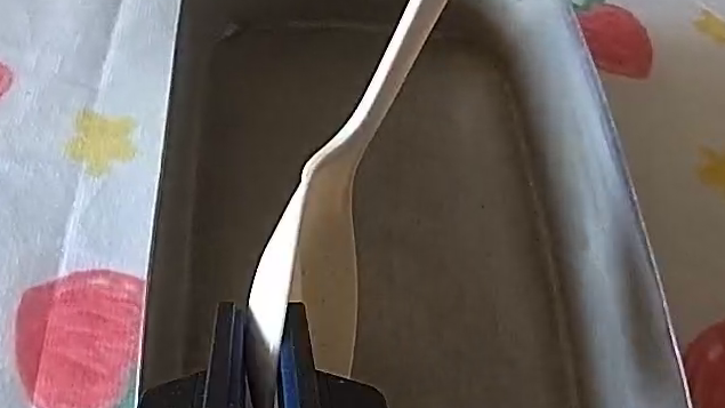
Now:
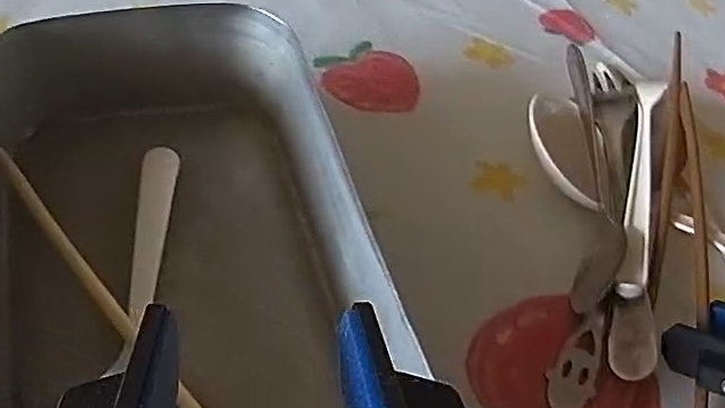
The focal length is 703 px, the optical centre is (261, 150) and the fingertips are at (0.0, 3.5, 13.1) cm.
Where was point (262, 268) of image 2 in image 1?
[483, 231]
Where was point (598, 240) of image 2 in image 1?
out of view
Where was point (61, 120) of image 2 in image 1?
[267, 22]
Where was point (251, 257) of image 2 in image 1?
[474, 217]
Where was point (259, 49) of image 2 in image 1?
out of view
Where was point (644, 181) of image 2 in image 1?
out of view
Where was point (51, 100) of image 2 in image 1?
out of view
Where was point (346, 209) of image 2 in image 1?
[605, 180]
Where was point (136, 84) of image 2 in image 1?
out of view
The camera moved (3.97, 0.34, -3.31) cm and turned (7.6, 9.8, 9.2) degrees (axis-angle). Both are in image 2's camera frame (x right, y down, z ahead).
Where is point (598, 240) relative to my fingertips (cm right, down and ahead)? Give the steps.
Same point in image 1: out of view, so can't triangulate
Estimated depth: about 26.5 cm
Right of the camera: about 13.9 cm
Down from the camera: about 3.7 cm
Offset = (right, down, depth) - fingertips = (13.9, 3.7, 26.5) - (0.0, 3.5, 13.1) = (13.9, 0.2, 13.4) cm
Would closing now pinch that exact spot? no
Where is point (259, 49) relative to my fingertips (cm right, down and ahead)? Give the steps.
Same point in image 1: out of view, so can't triangulate
Estimated depth: about 28.5 cm
Right of the camera = (x - centre x) * depth / focal length = (259 - 261) * 28.5 / 703 = -0.1 cm
Down from the camera = (y - centre y) * depth / focal length = (49 - 150) * 28.5 / 703 = -4.1 cm
Offset = (right, down, depth) - fingertips = (-0.1, -4.1, 28.5) - (0.0, 3.5, 13.1) = (-0.1, -7.6, 15.4) cm
Would closing now pinch that exact spot? no
